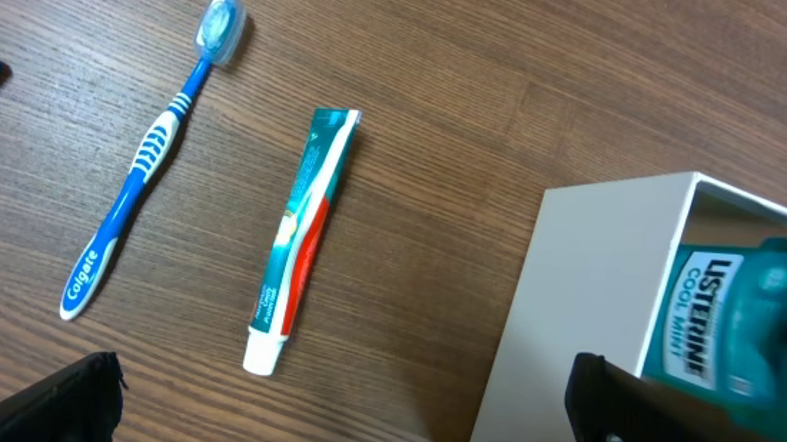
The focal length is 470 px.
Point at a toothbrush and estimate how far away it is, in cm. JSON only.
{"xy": [221, 29], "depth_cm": 23.1}
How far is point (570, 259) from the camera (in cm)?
23.7
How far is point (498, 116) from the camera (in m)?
0.279
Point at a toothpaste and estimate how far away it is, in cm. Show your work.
Position in the image: (335, 122)
Edges: (254, 372), (339, 109)
Span in pixels = sqrt((339 - 254)**2 + (372 - 109)**2) = 276 px
Actual span ~ 14.2 cm
Depth = focal length * actual span / span in pixels = 470 * 14.2 / 276 = 24.2 cm
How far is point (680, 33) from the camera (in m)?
0.305
